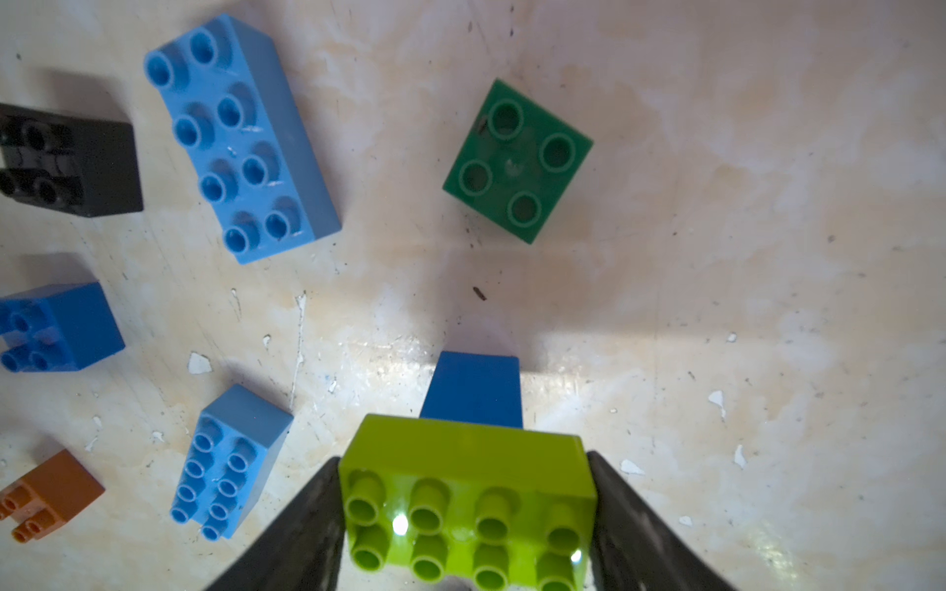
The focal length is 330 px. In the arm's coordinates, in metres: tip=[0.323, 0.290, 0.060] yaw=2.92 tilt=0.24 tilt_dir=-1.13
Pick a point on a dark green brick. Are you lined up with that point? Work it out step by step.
Dark green brick: pixel (510, 183)
Where the gripper would land: (464, 475)
Offset right in the picture ≈ 0.010 m
Offset up in the picture ≈ 0.075 m
Picture right, in the arm's axes = (cos(yaw), sin(yaw)) = (cos(2.92), sin(2.92)) = (-0.976, 0.220)
Picture up, in the arm's axes = (-sin(yaw), cos(yaw)) = (-0.220, -0.976)
Move = offset right * picture right + offset up * picture up = 0.010 * (-0.976, 0.220) + 0.075 * (-0.220, -0.976) = (-0.026, -0.071) m
Target = tip + move = (0.323, 0.290) + (-0.026, -0.071) = (0.297, 0.219) m
Distance to move = sqrt((-0.026)^2 + (-0.071)^2) = 0.076 m
Lined up (within 0.02 m)? 0.076 >= 0.02, so no
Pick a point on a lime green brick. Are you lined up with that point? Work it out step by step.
Lime green brick: pixel (490, 495)
Where the gripper would land: (464, 475)
Offset right in the picture ≈ 0.009 m
Offset up in the picture ≈ 0.007 m (measured parallel to the ground, though from here the point appears below the landing spot)
Picture right, in the arm's axes = (cos(yaw), sin(yaw)) = (cos(2.92), sin(2.92)) = (-0.976, 0.220)
Picture up, in the arm's axes = (-sin(yaw), cos(yaw)) = (-0.220, -0.976)
Move = offset right * picture right + offset up * picture up = 0.009 * (-0.976, 0.220) + 0.007 * (-0.220, -0.976) = (-0.010, -0.005) m
Target = tip + move = (0.323, 0.290) + (-0.010, -0.005) = (0.313, 0.285) m
Distance to move = sqrt((-0.010)^2 + (-0.005)^2) = 0.011 m
Lined up (within 0.02 m)? 0.011 < 0.02, so yes
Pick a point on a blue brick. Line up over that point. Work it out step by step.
Blue brick: pixel (215, 72)
Where the gripper would land: (464, 475)
Offset right in the picture ≈ -0.079 m
Offset up in the picture ≈ 0.104 m
Picture right, in the arm's axes = (cos(yaw), sin(yaw)) = (cos(2.92), sin(2.92)) = (-0.976, 0.220)
Picture up, in the arm's axes = (-sin(yaw), cos(yaw)) = (-0.220, -0.976)
Move = offset right * picture right + offset up * picture up = -0.079 * (-0.976, 0.220) + 0.104 * (-0.220, -0.976) = (0.054, -0.119) m
Target = tip + move = (0.323, 0.290) + (0.054, -0.119) = (0.377, 0.171) m
Distance to move = sqrt(0.054^2 + (-0.119)^2) = 0.131 m
Lined up already (within 0.02 m)? 0.131 >= 0.02, so no
